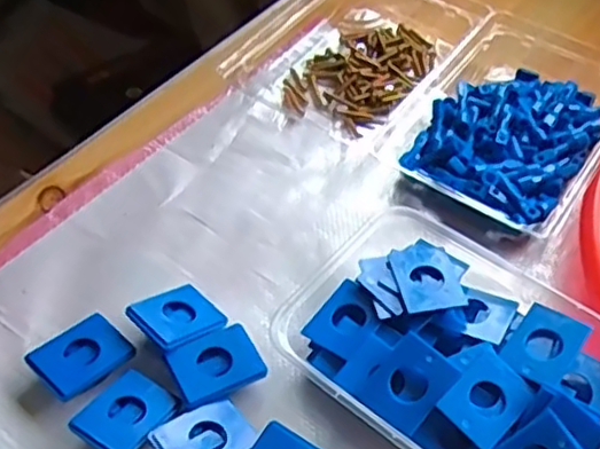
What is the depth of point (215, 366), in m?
0.370
